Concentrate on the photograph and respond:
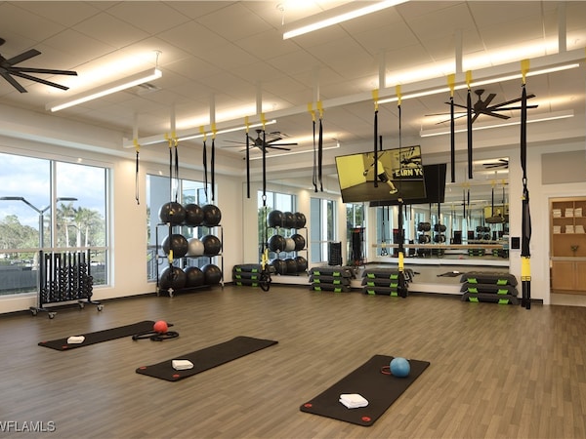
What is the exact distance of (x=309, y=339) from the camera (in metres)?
5.08

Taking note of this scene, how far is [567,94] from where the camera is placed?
612 centimetres

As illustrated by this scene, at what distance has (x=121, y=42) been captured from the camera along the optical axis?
4.47 meters

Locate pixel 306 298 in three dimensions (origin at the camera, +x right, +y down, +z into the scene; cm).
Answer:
(26, 153, 842)

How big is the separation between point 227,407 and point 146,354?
5.71 ft

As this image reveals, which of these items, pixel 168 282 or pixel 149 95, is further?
pixel 168 282

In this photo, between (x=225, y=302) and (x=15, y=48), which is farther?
(x=225, y=302)

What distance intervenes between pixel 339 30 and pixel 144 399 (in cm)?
372

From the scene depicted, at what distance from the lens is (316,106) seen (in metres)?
5.21

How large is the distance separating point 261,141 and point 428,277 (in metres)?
5.56

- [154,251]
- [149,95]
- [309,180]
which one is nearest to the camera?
[149,95]

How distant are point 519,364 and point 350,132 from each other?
5.46 metres

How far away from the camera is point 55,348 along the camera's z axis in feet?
15.4

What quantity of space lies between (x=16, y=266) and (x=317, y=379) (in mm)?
5781

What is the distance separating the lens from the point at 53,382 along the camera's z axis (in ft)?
11.9

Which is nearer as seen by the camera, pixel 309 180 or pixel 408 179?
pixel 408 179

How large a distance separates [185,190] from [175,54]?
583 centimetres

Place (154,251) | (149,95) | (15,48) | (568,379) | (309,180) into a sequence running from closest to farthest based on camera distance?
(568,379) → (15,48) → (149,95) → (154,251) → (309,180)

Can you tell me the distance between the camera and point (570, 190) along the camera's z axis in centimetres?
717

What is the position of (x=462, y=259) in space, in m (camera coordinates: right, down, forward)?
(5.29, 1.24, 13.46)

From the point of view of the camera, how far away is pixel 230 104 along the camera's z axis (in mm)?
6694

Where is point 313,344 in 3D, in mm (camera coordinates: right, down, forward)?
(223, 1397, 4807)

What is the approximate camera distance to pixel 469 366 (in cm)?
394
